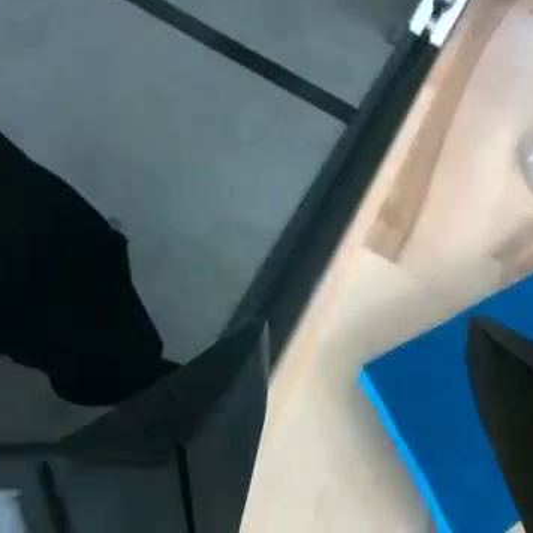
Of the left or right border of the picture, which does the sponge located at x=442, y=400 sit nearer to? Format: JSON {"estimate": "right"}
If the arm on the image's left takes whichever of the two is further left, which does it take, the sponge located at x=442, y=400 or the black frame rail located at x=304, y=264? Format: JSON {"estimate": "the black frame rail"}
